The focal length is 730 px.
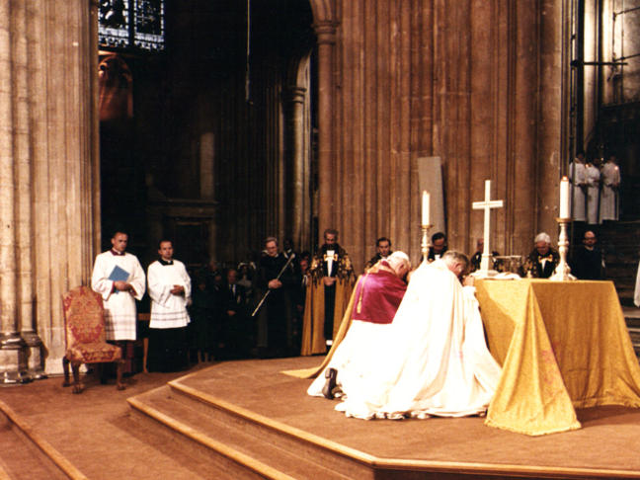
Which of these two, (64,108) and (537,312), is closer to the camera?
(537,312)

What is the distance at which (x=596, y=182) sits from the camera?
12.9 m

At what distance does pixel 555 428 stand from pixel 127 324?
5.13 metres

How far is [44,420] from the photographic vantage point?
632 centimetres

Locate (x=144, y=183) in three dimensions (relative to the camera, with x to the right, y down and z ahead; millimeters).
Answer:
(-3824, -1239, 15828)

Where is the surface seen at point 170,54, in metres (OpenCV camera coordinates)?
(-3.37, -4.18, 16.36)

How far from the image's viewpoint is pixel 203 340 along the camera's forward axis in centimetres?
935

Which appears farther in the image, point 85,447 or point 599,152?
point 599,152

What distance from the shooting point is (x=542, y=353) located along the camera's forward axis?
4898 mm

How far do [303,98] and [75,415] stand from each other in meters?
11.1

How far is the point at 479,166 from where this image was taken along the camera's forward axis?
9867mm

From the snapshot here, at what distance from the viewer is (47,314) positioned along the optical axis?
8.35 m

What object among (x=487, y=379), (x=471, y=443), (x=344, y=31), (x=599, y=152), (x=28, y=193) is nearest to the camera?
(x=471, y=443)

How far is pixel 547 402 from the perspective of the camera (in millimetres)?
4773

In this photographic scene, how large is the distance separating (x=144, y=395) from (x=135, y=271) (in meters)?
2.05

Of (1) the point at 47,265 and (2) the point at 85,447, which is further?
(1) the point at 47,265

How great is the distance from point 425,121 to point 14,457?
6.92 m

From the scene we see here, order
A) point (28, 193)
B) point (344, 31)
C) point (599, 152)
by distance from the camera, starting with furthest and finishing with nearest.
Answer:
point (599, 152) → point (344, 31) → point (28, 193)

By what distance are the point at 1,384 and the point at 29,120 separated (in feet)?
9.82

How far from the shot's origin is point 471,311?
5352 mm

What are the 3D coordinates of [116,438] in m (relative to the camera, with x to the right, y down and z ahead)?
(-1.64, 1.59, 5.83)

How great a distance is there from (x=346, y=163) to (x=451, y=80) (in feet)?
6.16

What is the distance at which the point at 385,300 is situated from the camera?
18.7 feet
